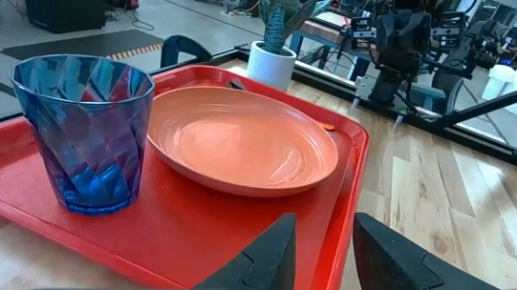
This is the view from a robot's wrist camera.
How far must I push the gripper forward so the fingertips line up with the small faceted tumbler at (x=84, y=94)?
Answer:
6.7 in more.
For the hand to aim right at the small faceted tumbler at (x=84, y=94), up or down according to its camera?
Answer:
Up, as the camera sees it.
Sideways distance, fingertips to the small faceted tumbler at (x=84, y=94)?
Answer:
Roughly 7.6 in to the left.
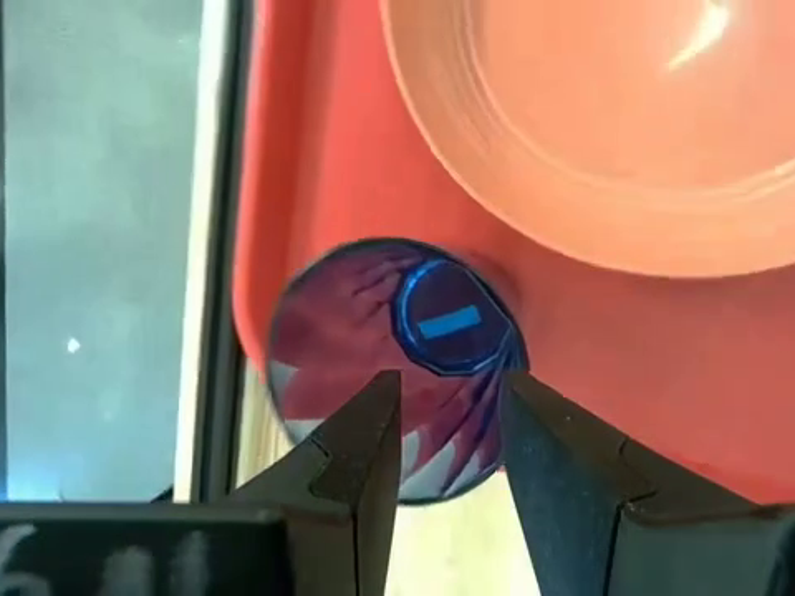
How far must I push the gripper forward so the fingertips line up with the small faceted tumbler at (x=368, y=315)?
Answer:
3.4 in more.
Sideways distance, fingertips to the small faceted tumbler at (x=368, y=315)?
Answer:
Roughly 1.0 in to the left.
